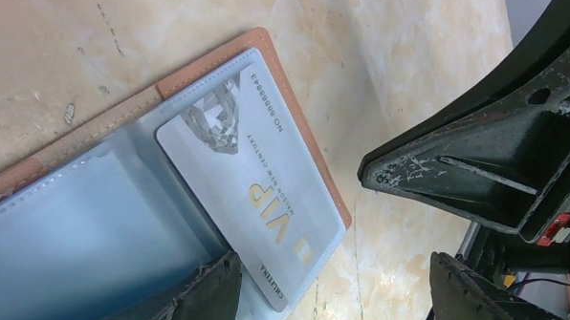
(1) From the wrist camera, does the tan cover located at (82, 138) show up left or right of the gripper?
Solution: From what I can see, left.
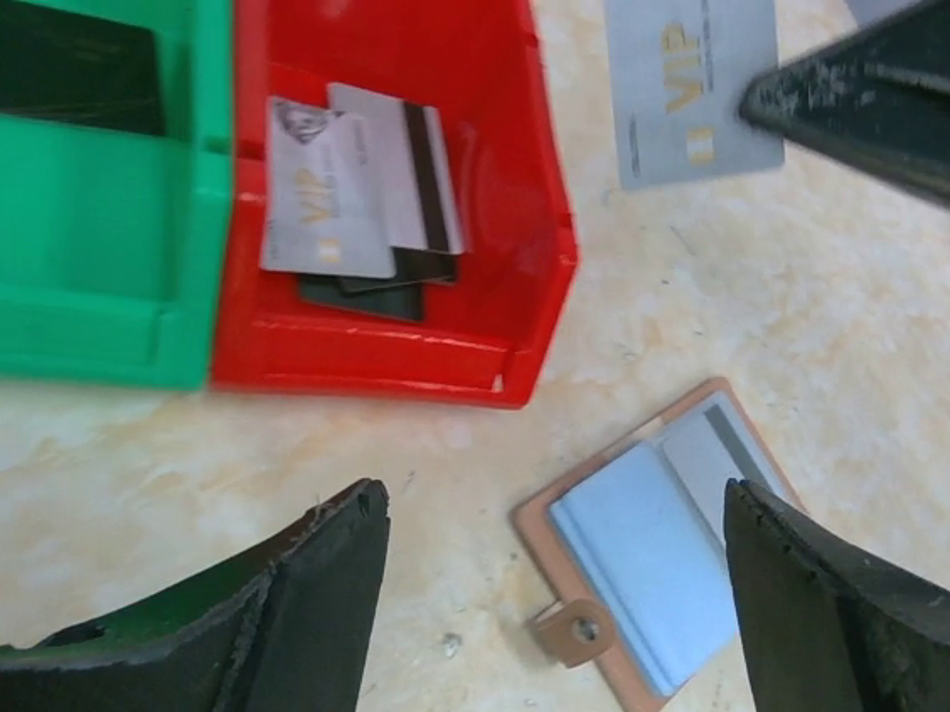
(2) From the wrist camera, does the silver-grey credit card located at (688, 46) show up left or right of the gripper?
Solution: From what I can see, right.
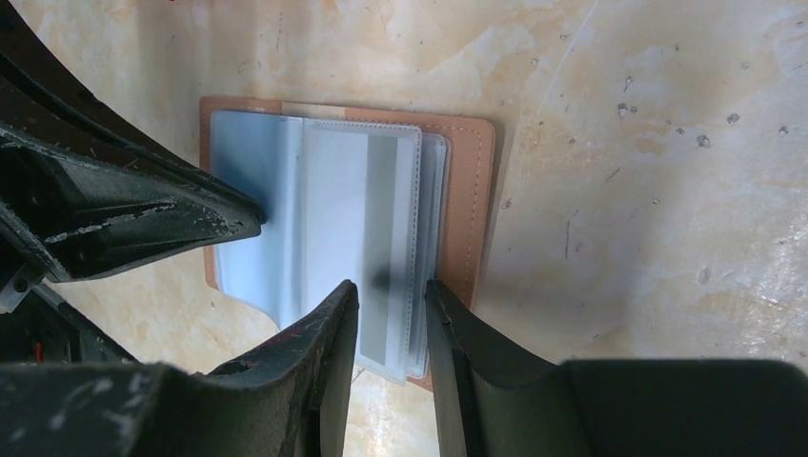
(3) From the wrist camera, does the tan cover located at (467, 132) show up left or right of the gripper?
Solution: From what I can see, right.
